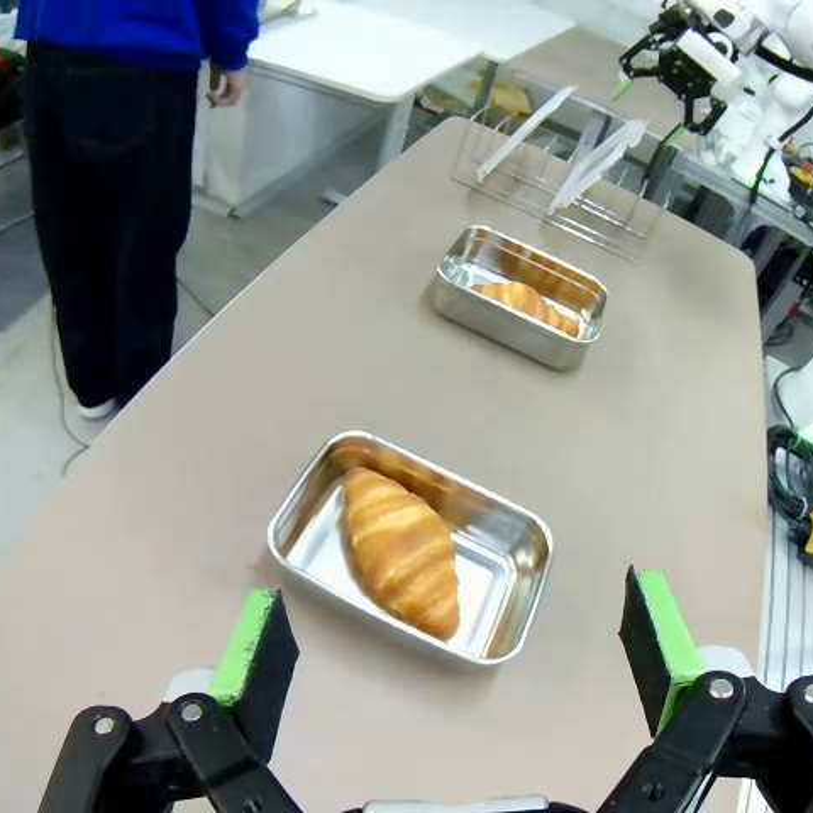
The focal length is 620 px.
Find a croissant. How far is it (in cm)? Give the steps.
Location: (400, 541)
Edges: (354, 564), (451, 542)
Span in pixels = √((451 - 354)² + (564 - 542)²) = 99 px
Physical span ≈ 7.2 cm
Distance = focal length × physical span / span in pixels = 620 × 7.2 / 99 = 45.1 cm
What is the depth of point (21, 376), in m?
1.442
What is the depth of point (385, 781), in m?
0.354
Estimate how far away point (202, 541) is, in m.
0.428
